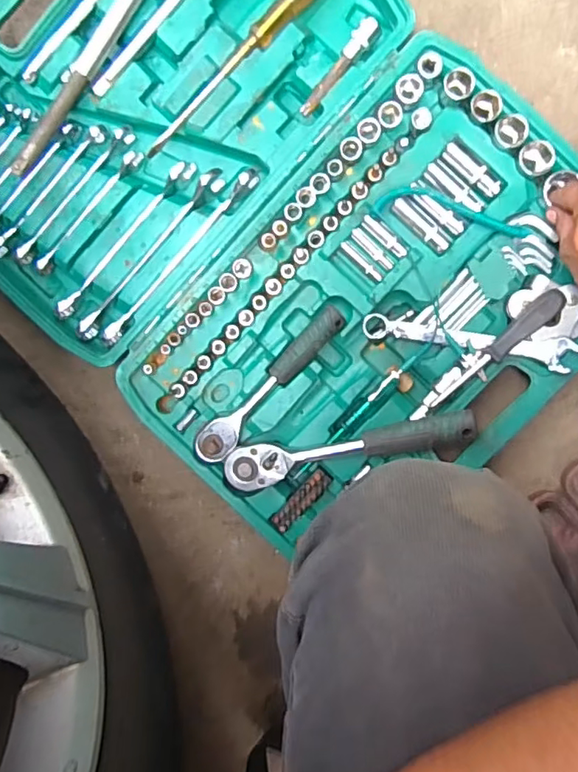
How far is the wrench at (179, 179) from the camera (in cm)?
56.8
